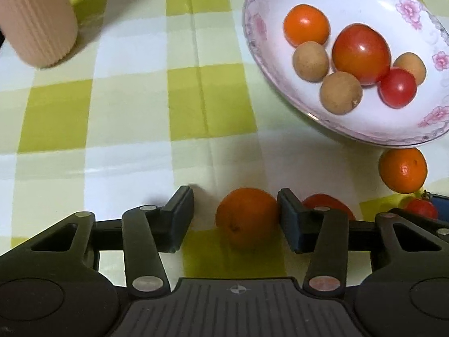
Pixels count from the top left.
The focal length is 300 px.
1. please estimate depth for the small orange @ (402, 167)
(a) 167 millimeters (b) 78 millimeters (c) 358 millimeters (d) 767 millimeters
a
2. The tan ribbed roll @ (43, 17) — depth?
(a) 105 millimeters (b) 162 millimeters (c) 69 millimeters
b
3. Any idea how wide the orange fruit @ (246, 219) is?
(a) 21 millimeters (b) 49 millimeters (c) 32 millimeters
c
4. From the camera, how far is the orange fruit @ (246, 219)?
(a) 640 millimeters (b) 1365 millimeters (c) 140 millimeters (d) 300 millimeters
c
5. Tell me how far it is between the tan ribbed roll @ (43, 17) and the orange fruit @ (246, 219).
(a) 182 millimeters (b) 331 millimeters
a
